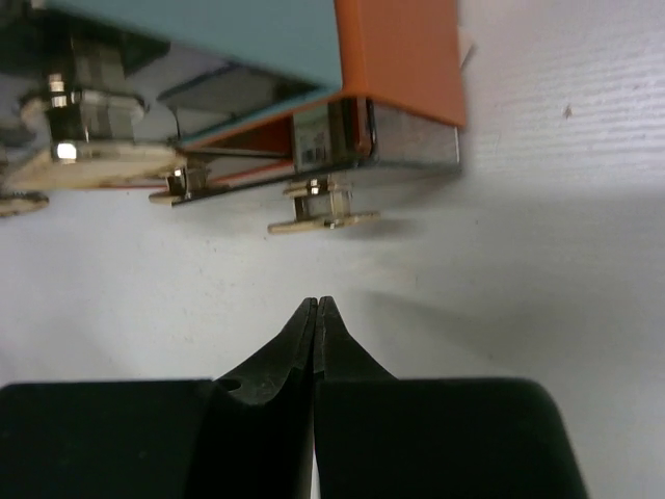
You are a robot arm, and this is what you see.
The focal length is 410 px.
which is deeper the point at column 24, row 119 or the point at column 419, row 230 point at column 419, row 230
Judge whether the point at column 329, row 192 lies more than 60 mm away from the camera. yes
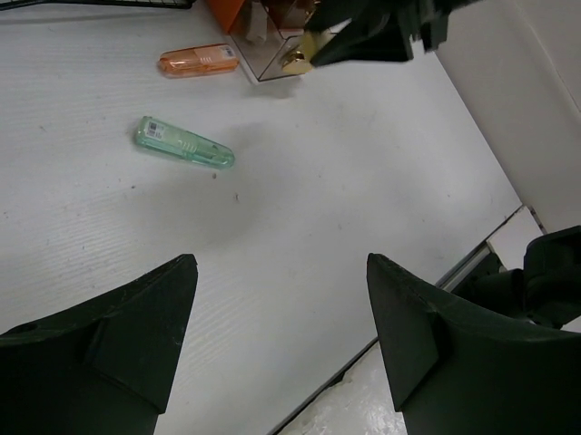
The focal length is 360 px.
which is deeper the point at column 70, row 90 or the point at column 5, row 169 point at column 70, row 90
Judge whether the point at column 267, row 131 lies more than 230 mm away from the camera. yes
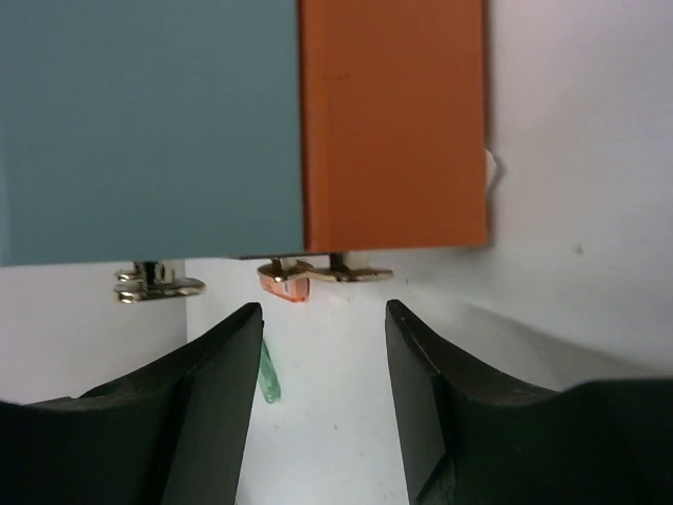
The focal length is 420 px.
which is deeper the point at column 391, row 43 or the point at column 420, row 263 point at column 420, row 263
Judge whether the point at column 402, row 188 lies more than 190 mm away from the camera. no
